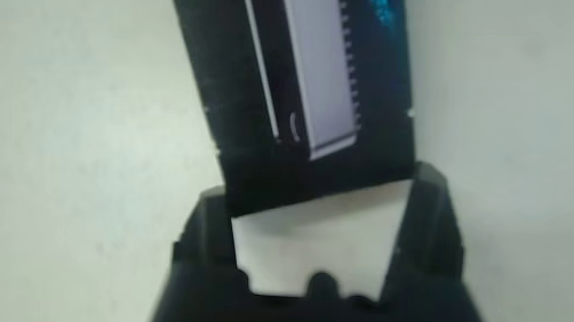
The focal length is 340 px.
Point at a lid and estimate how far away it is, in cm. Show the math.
Position in the image: (310, 62)
Edges: (195, 76), (405, 29)
Size in the image = sqrt((405 - 195)^2 + (76 - 29)^2) = 215 px
True size ≈ 5.9 cm
Depth = focal length * true size / size in the image = 340 * 5.9 / 215 = 9.3 cm
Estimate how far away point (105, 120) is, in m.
0.130
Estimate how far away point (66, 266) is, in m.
0.134
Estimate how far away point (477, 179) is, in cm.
11.9
